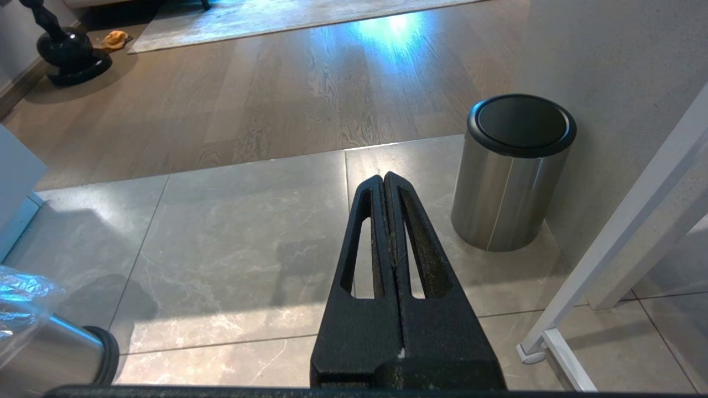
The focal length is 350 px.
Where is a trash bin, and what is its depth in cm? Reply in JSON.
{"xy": [520, 136], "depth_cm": 66.5}
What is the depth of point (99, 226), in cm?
104.4
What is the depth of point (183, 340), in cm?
78.7
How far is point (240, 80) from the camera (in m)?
1.528
